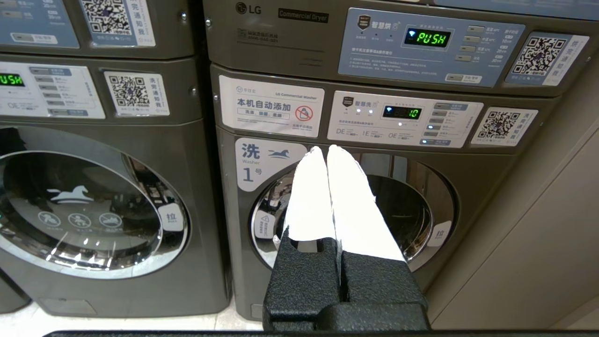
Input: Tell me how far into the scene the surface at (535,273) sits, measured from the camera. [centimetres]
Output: Approximately 93.4 cm.
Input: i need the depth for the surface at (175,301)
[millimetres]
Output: Somewhere near 1062 mm.
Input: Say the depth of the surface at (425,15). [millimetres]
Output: Roughly 454 mm from the viewpoint.
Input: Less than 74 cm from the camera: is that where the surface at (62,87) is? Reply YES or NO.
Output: YES
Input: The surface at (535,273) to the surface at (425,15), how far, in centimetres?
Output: My estimate is 90.9 cm.
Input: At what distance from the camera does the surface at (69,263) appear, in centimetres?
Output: Its depth is about 87.2 cm.
